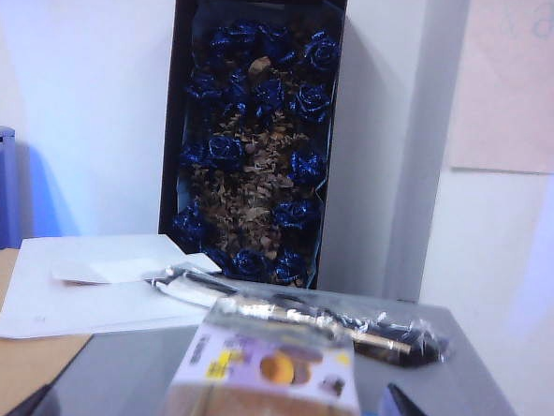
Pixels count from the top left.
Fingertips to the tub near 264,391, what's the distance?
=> 52 mm.
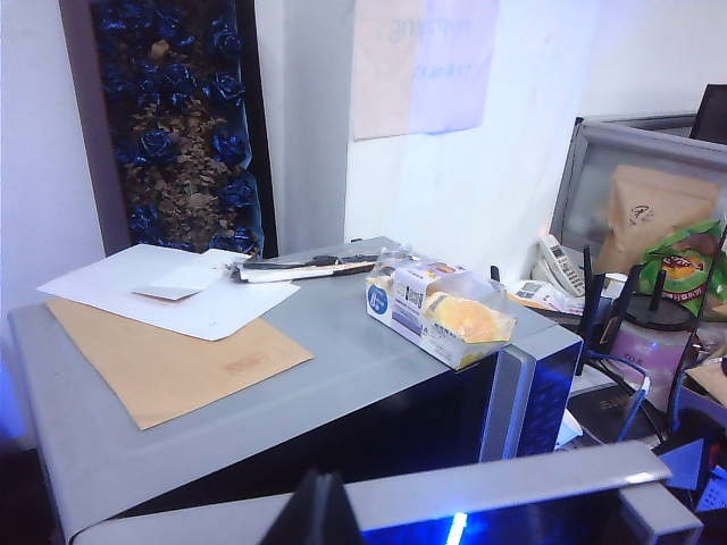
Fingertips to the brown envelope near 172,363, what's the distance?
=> 354 mm.
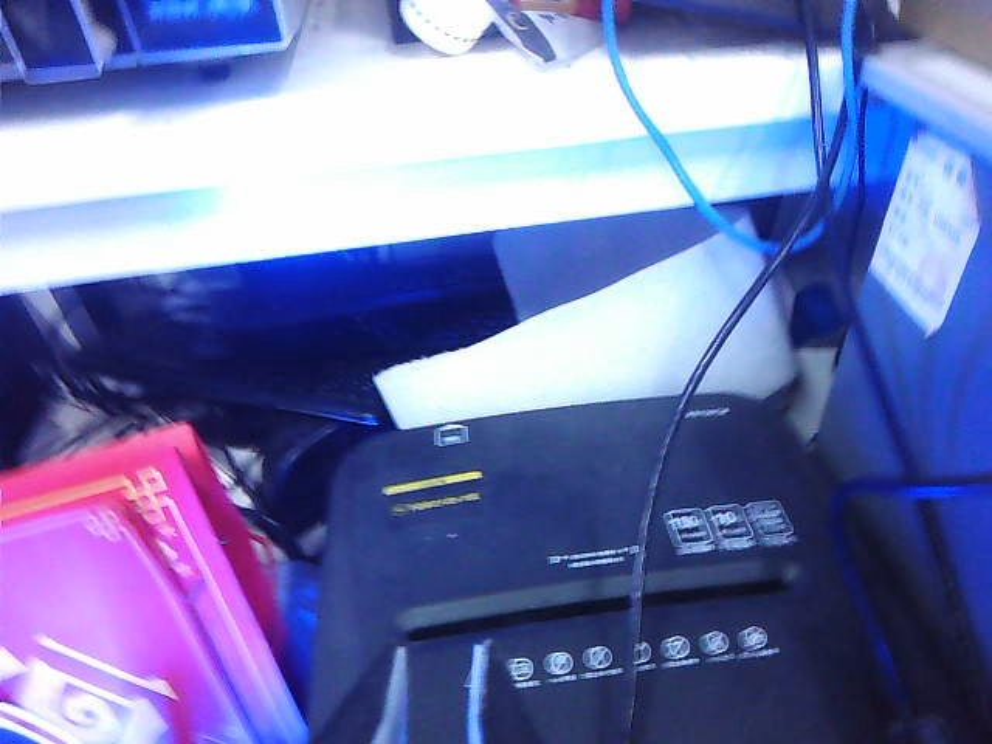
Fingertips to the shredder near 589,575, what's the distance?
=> 337 mm.
